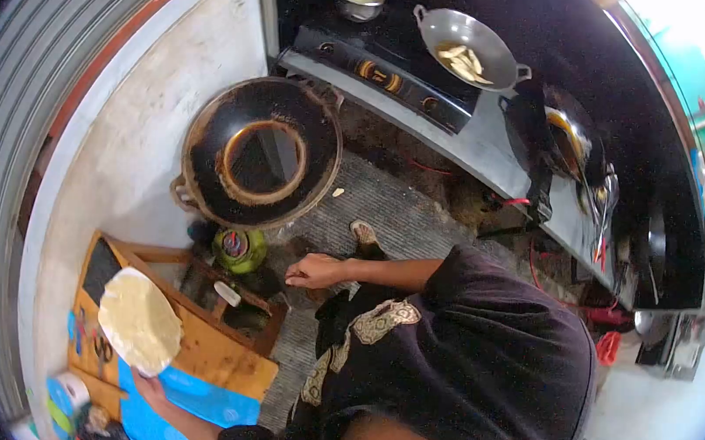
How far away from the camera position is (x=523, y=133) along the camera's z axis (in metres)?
0.973

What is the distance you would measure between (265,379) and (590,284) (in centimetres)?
234.8

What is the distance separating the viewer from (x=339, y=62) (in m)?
0.814

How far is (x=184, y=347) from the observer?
47.1 centimetres

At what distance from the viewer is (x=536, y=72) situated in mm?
886

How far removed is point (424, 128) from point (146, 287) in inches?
37.38

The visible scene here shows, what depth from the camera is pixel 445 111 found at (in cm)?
83.6

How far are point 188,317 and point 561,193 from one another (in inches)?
57.19

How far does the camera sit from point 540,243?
154.6 cm

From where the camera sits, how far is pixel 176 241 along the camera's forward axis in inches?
36.38

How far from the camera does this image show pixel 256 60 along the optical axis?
2.687 feet

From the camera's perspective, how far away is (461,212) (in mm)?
1546

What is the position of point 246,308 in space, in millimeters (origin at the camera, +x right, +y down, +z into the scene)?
(-463, 386, 1066)

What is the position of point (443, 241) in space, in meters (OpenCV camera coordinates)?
(0.521, 0.127, 1.476)

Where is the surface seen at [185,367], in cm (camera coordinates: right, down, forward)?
(-38.5, 34.1, 45.9)
